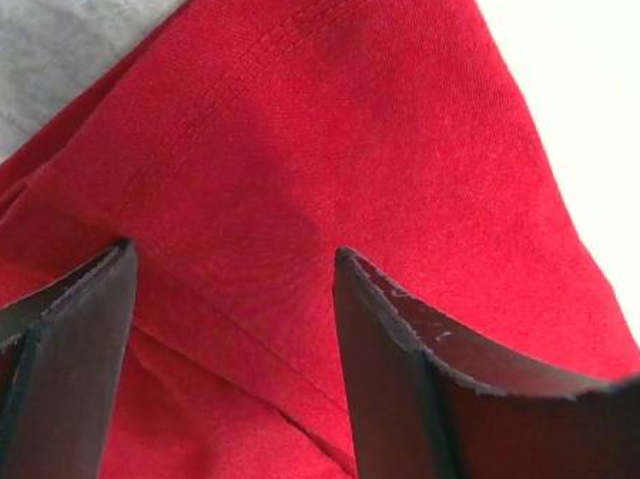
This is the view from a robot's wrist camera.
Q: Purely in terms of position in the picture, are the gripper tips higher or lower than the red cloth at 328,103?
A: The gripper tips are lower in the picture.
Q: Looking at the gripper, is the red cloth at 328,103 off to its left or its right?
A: Right.
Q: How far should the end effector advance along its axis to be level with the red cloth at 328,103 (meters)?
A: That'd be 0.039 m.
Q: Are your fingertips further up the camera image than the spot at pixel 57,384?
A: Yes.
